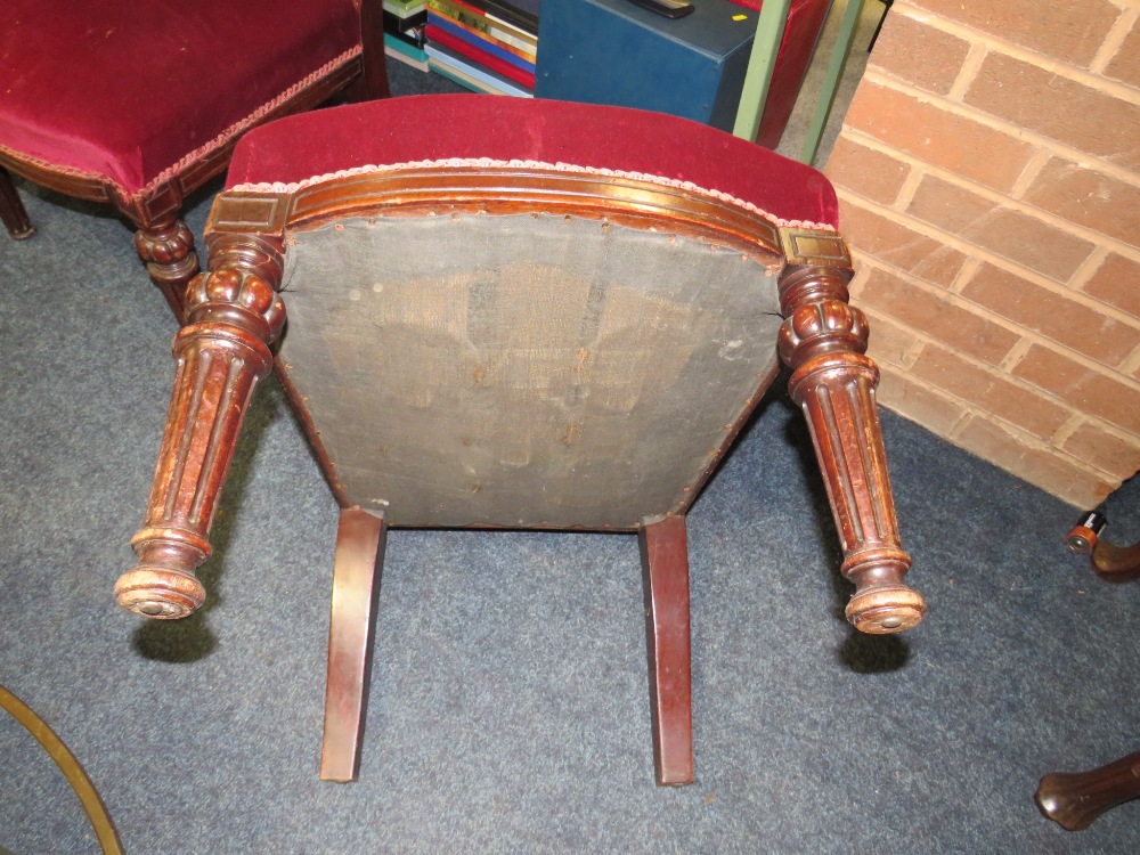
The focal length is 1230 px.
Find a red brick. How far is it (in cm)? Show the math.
Pixel: (938, 137)
Opposite edges: (852, 103), (1023, 169)
Size in the image = sqrt((1023 - 852)**2 + (169 - 103)**2) = 183 px
True size ~ 19.7 cm
Depth = focal length * true size / size in the image = 1230 * 19.7 / 183 = 132.4 cm
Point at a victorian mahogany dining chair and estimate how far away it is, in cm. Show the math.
Pixel: (521, 351)
Opposite edges: (179, 345), (874, 368)
Size in the image = sqrt((874 - 179)**2 + (368 - 345)**2) = 695 px
True size ~ 50.5 cm
Depth = focal length * true size / size in the image = 1230 * 50.5 / 695 = 89.4 cm
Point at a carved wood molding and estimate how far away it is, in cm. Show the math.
Pixel: (498, 198)
Opposite edges: (220, 198), (776, 226)
Size in the image = sqrt((776 - 220)**2 + (226 - 198)**2) = 557 px
True size ~ 37.7 cm
Depth = focal length * true size / size in the image = 1230 * 37.7 / 557 = 83.3 cm
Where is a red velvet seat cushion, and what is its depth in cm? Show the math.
Pixel: (528, 140)
Opposite edges: (245, 136), (833, 190)
Size in the image = sqrt((833 - 245)**2 + (190 - 136)**2) = 590 px
True size ~ 42.9 cm
Depth = focal length * true size / size in the image = 1230 * 42.9 / 590 = 89.4 cm
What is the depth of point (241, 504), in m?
1.511
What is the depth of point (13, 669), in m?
1.354
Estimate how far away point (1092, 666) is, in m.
1.459
